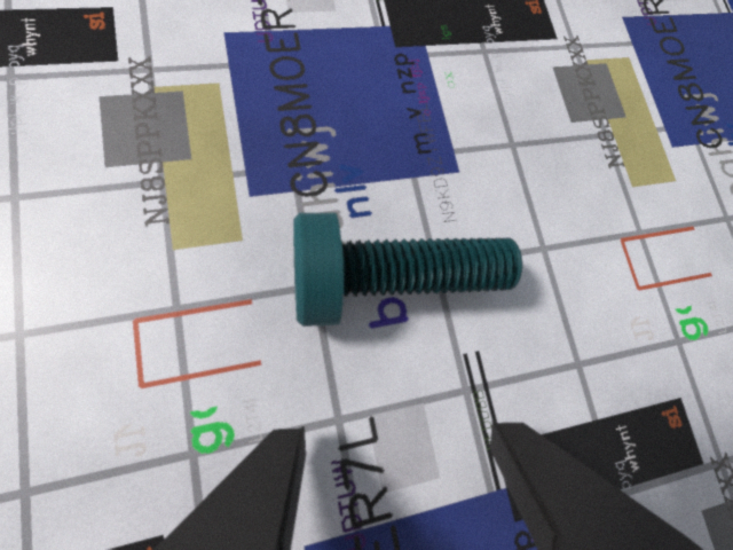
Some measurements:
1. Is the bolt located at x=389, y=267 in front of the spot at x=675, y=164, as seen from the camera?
yes
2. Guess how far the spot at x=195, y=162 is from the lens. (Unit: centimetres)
The depth is 13.4 centimetres.
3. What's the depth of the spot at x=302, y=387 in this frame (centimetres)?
Roughly 12.3 centimetres from the viewpoint.
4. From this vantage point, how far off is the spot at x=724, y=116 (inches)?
Estimated at 6.9 inches.
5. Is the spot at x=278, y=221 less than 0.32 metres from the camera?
yes
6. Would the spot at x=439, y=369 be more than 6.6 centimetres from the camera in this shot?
yes
